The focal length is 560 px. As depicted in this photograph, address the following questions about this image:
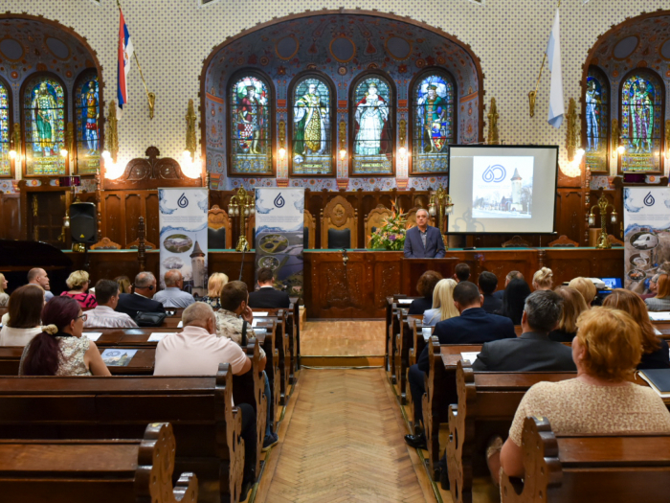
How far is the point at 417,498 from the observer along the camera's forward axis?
3.01m

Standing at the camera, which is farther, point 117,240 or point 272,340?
point 117,240

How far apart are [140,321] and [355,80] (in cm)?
998

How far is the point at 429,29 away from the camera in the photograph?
36.4 ft

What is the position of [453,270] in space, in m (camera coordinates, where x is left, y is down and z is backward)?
(-1.53, 0.25, -7.16)

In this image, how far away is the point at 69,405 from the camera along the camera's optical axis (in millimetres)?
2309

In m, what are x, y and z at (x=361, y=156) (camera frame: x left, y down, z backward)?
(-0.62, -2.21, -12.96)

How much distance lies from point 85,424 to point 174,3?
10623 mm

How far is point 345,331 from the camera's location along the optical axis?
23.7ft

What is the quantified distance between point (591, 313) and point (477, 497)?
151 centimetres

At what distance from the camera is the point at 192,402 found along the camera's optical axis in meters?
2.36

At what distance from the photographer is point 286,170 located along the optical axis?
12926mm

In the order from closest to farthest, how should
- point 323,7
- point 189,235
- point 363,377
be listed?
1. point 363,377
2. point 189,235
3. point 323,7

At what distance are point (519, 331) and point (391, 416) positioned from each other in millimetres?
1197

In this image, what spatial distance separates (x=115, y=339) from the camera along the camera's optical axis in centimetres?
365

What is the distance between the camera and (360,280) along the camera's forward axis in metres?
8.08

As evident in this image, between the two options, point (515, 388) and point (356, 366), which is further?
point (356, 366)

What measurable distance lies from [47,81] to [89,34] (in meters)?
2.70

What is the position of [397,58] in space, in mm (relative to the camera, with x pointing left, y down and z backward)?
(-1442, -4421, -12761)

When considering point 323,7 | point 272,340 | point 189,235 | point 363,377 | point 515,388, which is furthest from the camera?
point 323,7

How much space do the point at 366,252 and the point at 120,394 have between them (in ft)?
19.3

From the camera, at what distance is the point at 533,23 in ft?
36.0

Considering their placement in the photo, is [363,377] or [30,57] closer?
[363,377]
